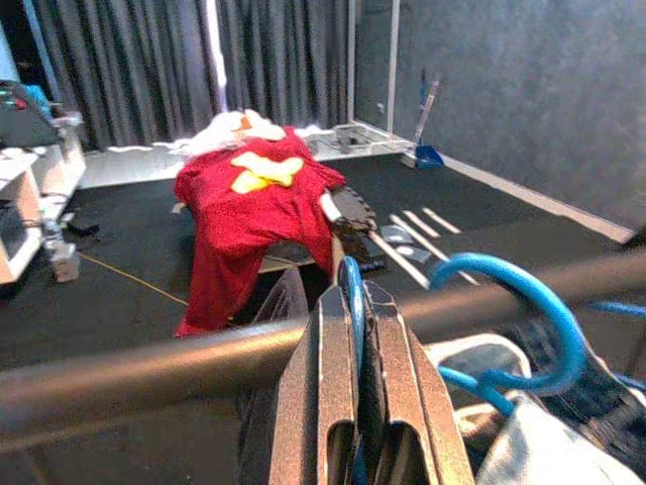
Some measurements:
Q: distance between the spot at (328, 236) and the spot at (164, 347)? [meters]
approximately 1.081 meters
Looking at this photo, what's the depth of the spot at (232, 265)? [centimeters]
approximately 115.7 centimeters
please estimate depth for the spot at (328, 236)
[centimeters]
approximately 119.4 centimeters
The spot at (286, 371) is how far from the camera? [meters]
approximately 0.077 meters
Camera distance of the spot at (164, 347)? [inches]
approximately 4.5 inches
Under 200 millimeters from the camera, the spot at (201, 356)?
yes
